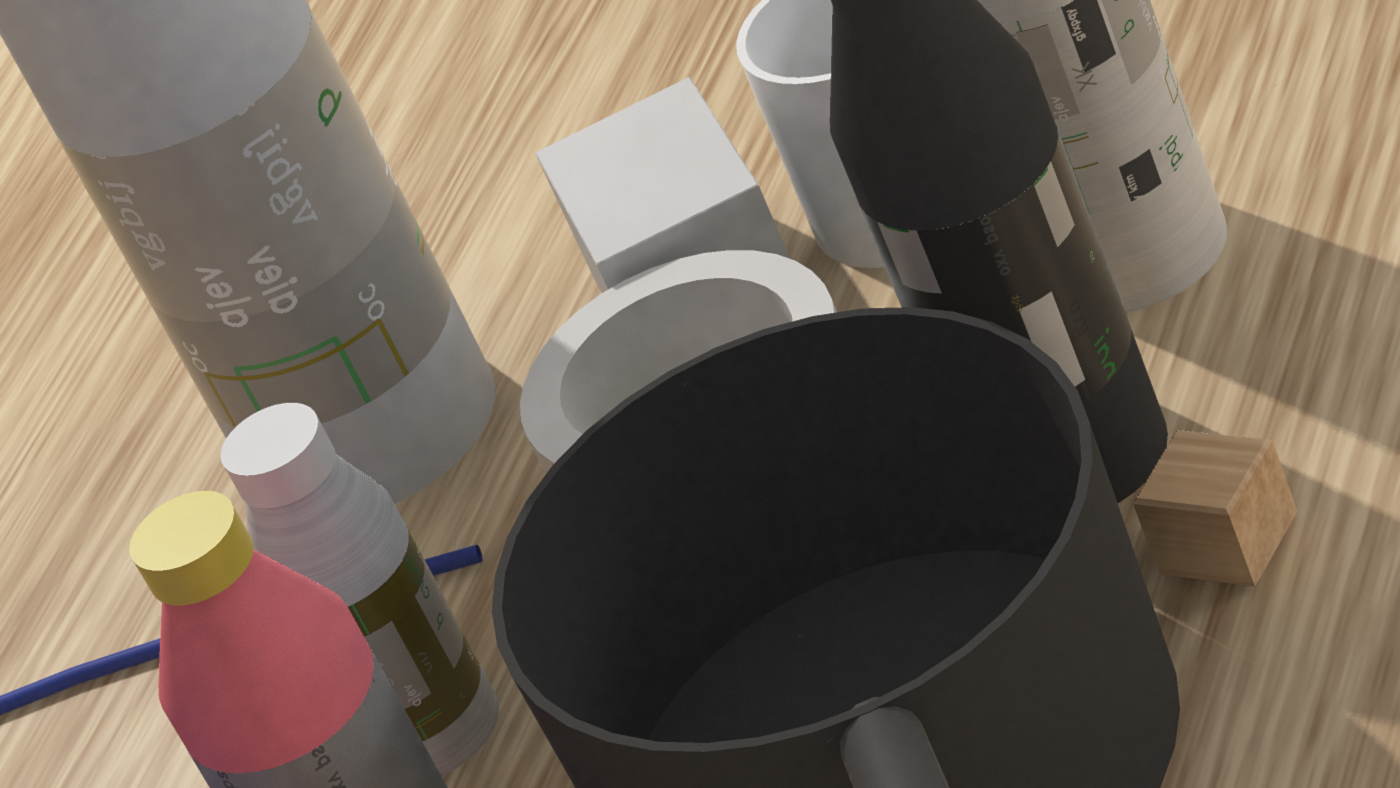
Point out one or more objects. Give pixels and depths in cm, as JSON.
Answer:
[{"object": "block", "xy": [1215, 507], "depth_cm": 113.3}]

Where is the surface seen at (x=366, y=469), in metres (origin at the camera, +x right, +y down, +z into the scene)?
(-0.107, 0.024, 1.308)

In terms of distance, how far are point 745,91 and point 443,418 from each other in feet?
0.62

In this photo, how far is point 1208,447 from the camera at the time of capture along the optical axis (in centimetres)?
115.3

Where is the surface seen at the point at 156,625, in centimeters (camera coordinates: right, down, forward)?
(-17.6, 7.5, 131.3)

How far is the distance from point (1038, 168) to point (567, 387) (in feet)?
0.64

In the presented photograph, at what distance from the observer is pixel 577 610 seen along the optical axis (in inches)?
45.32

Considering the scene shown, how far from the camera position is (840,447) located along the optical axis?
3.868 ft

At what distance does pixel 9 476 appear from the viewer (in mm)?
1406

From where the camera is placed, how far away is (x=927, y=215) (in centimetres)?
112.7

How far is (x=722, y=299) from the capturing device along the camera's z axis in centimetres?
127.2

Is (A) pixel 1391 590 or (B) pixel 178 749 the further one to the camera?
(B) pixel 178 749

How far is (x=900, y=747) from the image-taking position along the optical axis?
3.292ft

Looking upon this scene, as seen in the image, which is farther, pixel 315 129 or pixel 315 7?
pixel 315 7

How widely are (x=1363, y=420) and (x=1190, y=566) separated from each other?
75 mm

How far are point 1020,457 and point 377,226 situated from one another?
23.9 cm

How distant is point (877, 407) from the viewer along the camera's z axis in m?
1.17

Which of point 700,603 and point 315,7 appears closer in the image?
point 700,603
